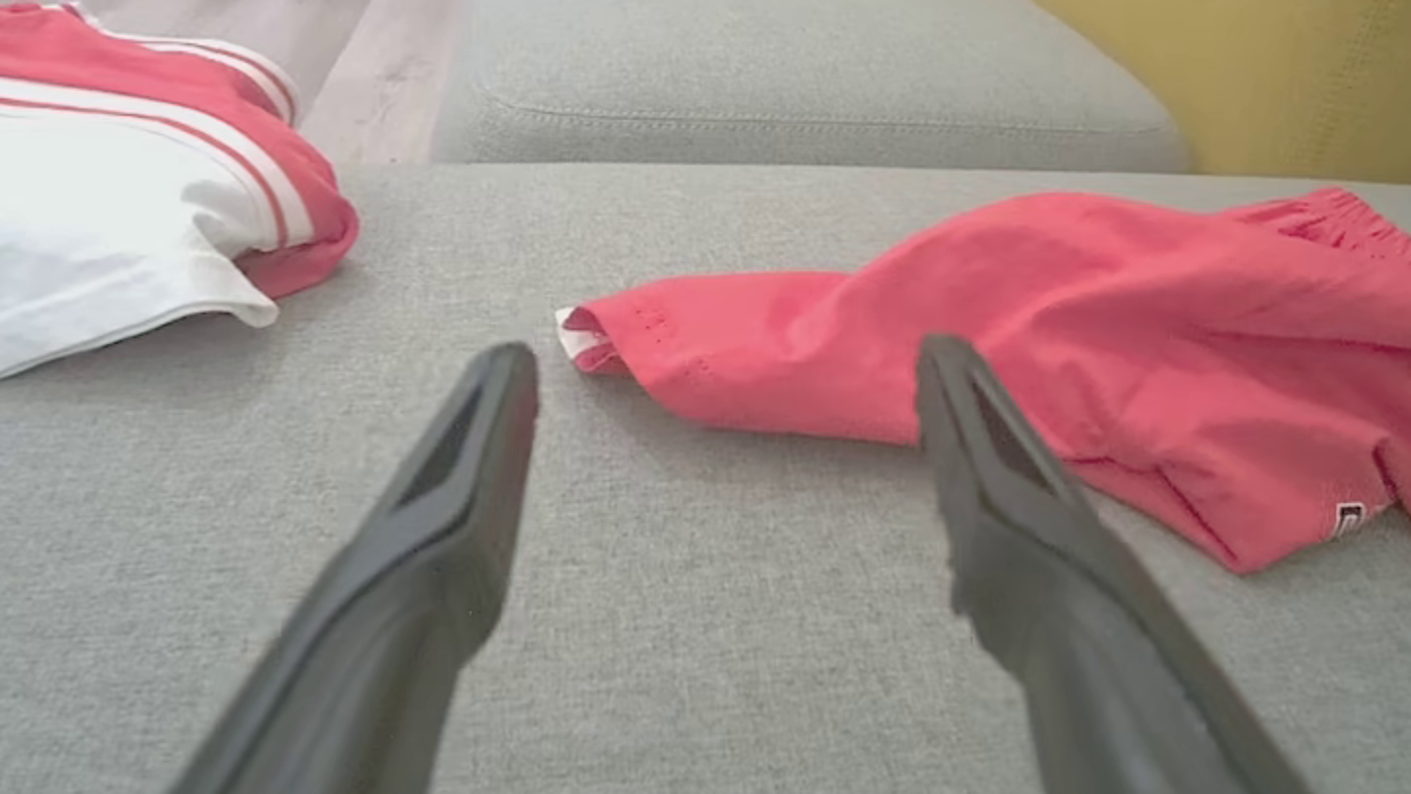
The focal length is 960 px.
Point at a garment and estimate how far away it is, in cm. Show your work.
Location: (1258, 368)
Opposite edges: (1221, 214), (1225, 564)
Size in pixels = √((1225 - 1221)² + (564 - 214)²) = 350 px
True size ≈ 10.2 cm
Depth = focal length · true size / size in pixels = 960 · 10.2 / 350 = 28.0 cm
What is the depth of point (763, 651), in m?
0.23
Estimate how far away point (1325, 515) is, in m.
0.26
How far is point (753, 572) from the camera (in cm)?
25.0
